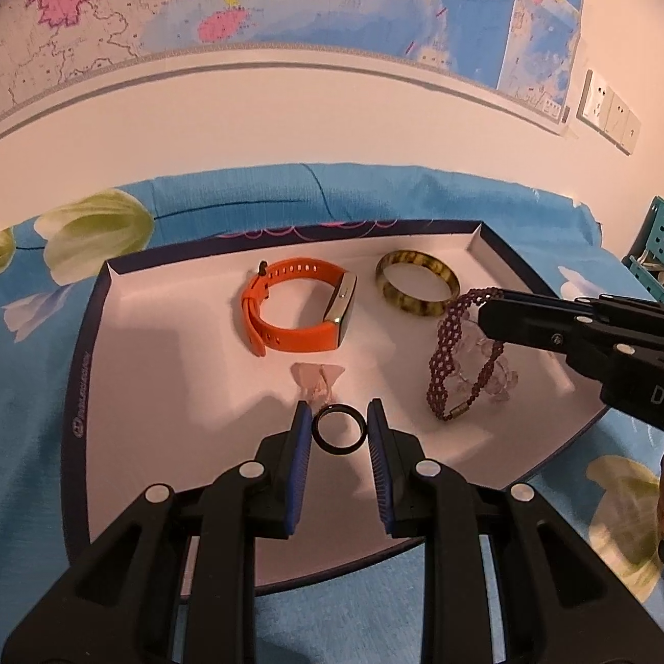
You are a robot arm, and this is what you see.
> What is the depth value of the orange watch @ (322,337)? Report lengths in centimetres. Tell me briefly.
I'd say 15.8 cm.
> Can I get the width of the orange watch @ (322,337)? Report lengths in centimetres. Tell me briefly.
Around 5.8 cm, I'd say.
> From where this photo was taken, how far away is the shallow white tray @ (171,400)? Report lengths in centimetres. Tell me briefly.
Somewhere near 13.6 cm.
